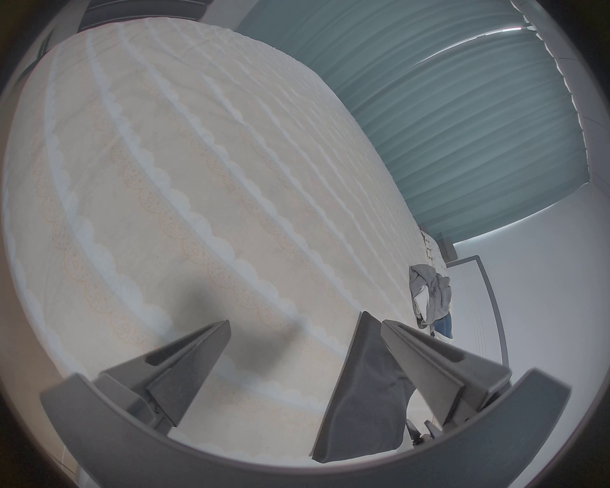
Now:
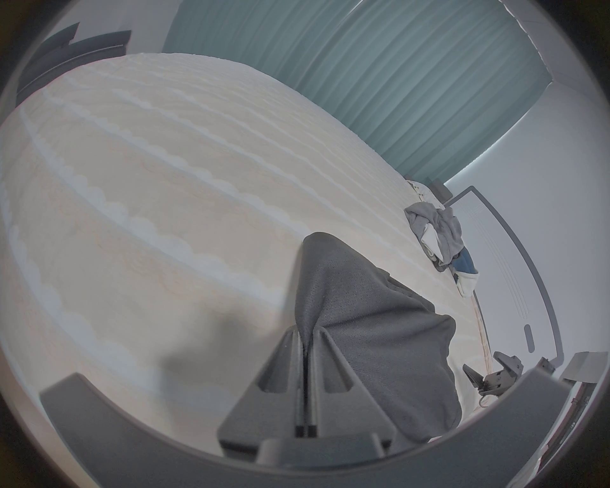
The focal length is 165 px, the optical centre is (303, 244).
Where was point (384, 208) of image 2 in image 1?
[394, 266]
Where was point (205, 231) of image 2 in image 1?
[287, 281]
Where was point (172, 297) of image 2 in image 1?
[265, 327]
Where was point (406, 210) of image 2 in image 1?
[411, 267]
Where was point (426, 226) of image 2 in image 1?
[422, 287]
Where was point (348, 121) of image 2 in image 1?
[387, 159]
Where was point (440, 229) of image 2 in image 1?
[433, 293]
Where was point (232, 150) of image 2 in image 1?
[306, 201]
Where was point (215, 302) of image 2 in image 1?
[287, 332]
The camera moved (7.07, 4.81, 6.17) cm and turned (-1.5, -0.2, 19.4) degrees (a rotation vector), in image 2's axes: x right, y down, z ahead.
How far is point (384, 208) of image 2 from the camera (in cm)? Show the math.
Same point in image 1: (394, 266)
Lens distortion: too large to triangulate
Depth ≈ 37.6 cm
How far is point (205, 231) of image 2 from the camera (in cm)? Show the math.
Same point in image 1: (287, 281)
Lens distortion: too large to triangulate
Depth ≈ 11.4 cm
